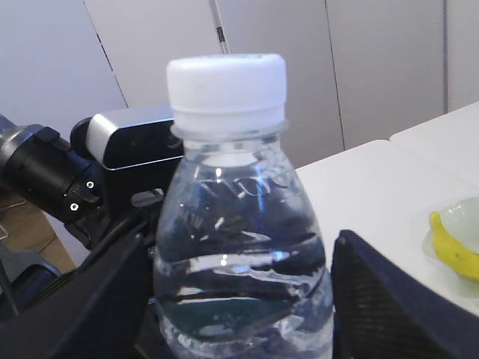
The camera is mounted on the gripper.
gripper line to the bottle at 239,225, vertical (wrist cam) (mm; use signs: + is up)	+15
